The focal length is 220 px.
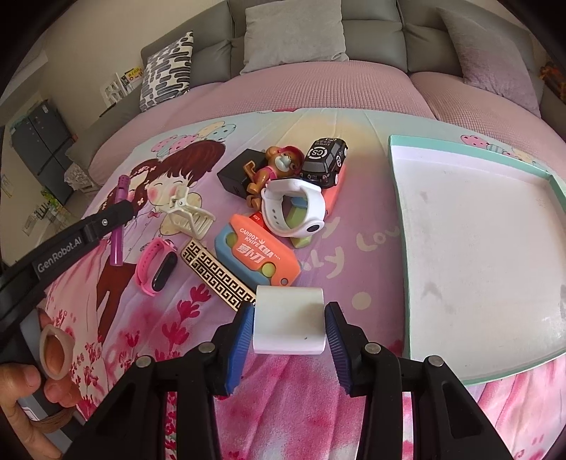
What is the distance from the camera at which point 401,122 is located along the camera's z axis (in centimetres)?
25.1

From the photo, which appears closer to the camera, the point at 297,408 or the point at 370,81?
the point at 297,408

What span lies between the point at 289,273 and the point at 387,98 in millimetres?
418

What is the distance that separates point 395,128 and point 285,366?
0.315 metres

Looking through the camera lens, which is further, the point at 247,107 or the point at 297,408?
the point at 247,107

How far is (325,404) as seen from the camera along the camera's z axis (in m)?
0.115

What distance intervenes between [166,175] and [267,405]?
33.5 centimetres

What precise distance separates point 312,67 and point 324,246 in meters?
0.626

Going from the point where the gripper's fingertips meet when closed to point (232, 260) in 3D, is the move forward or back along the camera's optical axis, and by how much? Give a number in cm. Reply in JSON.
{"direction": "forward", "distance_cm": 3.1}

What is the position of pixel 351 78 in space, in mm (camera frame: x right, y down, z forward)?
(159, -423, 397)

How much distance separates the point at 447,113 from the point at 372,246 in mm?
420

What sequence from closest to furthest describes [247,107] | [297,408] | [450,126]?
1. [297,408]
2. [450,126]
3. [247,107]

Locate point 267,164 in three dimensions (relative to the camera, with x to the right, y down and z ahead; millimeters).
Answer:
(-21, -91, 219)

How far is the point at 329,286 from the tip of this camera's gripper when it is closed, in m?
0.046

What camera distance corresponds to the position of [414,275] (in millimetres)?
144

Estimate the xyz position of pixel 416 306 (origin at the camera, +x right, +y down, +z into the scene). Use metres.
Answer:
(0.093, 0.041, 0.132)

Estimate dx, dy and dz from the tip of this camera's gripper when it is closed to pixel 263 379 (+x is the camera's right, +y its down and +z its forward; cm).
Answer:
(-1.7, 5.4, 0.4)

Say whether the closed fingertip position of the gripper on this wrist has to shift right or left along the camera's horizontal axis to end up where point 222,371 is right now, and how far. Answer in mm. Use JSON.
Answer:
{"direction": "left", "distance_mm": 24}

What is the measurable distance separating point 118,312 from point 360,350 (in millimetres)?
251

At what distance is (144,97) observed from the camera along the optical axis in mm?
760

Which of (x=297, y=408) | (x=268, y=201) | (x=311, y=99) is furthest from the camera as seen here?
(x=311, y=99)

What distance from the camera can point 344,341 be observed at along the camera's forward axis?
0.265 feet

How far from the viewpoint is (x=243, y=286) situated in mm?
158

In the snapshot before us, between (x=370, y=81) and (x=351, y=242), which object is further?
(x=370, y=81)

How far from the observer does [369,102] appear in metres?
0.328

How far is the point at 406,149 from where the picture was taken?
0.194m

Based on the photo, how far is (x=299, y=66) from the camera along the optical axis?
509 millimetres
